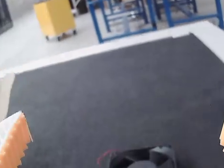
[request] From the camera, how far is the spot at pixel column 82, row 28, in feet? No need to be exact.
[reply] 18 feet
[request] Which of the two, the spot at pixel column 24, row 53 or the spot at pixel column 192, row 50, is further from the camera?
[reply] the spot at pixel column 24, row 53
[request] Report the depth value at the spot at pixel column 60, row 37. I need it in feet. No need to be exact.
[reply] 17 feet
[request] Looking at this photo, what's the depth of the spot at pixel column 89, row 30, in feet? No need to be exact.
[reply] 17 feet
